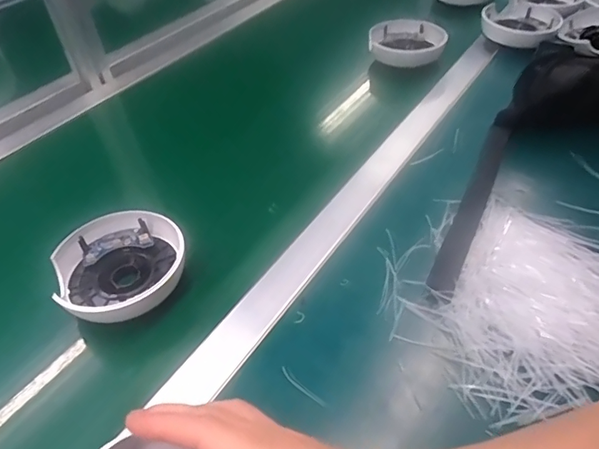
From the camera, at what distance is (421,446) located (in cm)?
33.5

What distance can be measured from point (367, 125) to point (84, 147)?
1.971 ft

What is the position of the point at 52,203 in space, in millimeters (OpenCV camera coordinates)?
(-547, -46, 1042)

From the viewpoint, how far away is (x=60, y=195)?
41.05 inches

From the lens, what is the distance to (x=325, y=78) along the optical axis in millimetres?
1575

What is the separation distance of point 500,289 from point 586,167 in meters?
0.23

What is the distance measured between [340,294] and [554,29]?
586 millimetres

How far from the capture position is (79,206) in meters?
1.06

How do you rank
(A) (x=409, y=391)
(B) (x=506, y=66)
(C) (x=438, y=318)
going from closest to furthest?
(A) (x=409, y=391) < (C) (x=438, y=318) < (B) (x=506, y=66)

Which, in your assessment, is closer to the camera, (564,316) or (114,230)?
(564,316)

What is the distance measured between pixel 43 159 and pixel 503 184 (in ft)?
2.96

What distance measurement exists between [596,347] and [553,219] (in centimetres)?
15.4

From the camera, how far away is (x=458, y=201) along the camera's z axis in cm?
51.2

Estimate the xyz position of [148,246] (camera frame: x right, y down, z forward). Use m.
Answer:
(-0.147, 0.022, 0.459)

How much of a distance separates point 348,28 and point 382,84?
29.51 inches

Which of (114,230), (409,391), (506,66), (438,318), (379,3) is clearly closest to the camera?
(409,391)

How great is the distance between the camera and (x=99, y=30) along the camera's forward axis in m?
1.24

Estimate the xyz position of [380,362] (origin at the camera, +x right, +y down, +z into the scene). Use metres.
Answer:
(0.065, 0.110, 0.378)

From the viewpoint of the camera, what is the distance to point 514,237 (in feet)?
1.48

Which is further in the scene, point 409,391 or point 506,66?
point 506,66

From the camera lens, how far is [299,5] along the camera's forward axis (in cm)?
135.1

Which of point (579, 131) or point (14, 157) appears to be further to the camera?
point (14, 157)

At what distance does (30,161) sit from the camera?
38.96 inches
